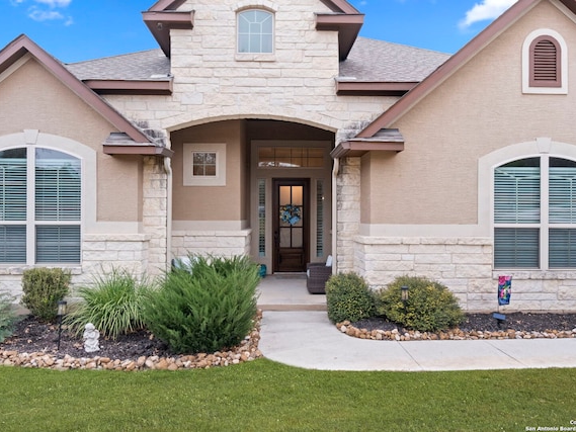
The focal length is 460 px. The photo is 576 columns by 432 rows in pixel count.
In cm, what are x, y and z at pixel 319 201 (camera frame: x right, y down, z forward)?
(88, -39, 1272)

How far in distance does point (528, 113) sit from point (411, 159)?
224 centimetres

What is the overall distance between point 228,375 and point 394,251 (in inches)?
159

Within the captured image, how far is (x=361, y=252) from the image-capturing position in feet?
27.4

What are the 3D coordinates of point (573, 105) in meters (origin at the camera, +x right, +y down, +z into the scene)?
(5.09, -1.97, 8.11)

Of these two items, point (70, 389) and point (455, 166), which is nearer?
point (70, 389)

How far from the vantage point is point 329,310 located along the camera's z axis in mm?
7859

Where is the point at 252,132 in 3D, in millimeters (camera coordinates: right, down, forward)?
(-965, -2287, 12407)

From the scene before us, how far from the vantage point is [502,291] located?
7605 millimetres

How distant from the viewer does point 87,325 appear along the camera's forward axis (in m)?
6.09

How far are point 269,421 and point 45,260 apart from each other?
19.9 feet

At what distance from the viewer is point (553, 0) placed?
801 cm

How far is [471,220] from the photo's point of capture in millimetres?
8098

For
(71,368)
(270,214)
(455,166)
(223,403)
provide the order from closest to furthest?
(223,403) → (71,368) → (455,166) → (270,214)

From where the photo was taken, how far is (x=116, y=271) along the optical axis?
305 inches

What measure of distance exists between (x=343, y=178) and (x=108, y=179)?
442 cm

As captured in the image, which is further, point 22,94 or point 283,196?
point 283,196

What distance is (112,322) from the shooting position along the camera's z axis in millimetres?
6721

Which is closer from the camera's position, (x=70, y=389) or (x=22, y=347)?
(x=70, y=389)

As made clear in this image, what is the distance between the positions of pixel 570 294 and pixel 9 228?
10157mm

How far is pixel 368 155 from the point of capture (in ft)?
27.2

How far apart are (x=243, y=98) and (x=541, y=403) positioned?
6.87 metres

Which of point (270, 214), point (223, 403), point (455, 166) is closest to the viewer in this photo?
point (223, 403)
